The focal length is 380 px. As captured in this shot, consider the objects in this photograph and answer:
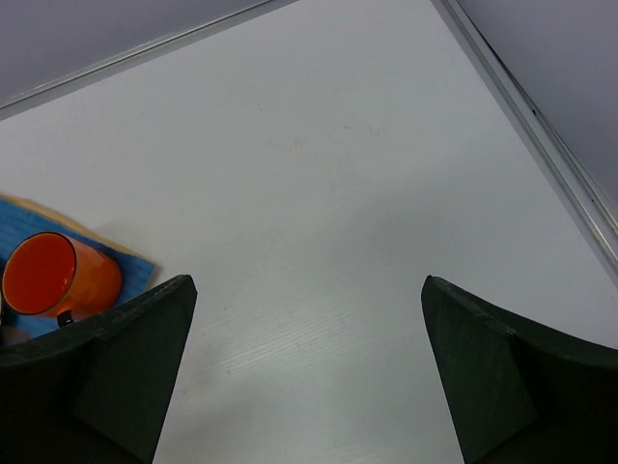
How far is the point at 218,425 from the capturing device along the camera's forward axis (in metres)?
0.386

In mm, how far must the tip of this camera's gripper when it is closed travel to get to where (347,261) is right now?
277

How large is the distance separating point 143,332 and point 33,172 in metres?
0.570

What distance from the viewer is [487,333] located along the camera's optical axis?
93 mm

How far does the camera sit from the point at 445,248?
16.08 inches

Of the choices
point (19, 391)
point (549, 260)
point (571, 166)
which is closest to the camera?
point (19, 391)

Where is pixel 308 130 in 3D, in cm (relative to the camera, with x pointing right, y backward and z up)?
(0.4, -48.8, 12.9)

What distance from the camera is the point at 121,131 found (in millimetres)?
540

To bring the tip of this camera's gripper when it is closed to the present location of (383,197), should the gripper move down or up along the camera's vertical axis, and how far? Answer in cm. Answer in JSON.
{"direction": "up", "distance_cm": 5.9}

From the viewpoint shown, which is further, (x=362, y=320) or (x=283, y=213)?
(x=283, y=213)

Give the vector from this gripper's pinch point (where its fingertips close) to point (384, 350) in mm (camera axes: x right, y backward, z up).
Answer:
(80, -236, -101)

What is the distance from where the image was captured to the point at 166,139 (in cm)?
52.1

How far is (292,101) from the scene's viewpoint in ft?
1.665

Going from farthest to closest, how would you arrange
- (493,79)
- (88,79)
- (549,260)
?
(88,79), (493,79), (549,260)

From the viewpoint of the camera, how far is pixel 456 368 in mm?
113

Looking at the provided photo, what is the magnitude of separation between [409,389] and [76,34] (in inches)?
25.76

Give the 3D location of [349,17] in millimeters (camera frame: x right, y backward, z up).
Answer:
(63, -542, 305)

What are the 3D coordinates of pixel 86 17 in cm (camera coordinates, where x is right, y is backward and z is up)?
(-31.5, -54.0, 30.5)

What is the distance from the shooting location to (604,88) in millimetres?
380

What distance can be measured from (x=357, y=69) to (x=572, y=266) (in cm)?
34.6

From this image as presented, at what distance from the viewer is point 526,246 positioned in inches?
15.58

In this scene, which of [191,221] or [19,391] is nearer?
[19,391]

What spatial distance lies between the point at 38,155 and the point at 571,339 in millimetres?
665

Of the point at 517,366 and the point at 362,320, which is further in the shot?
the point at 362,320

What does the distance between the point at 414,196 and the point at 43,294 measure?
428 millimetres

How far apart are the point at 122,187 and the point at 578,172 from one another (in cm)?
56.7

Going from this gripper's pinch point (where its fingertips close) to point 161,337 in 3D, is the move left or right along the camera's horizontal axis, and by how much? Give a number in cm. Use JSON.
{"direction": "left", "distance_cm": 4.5}
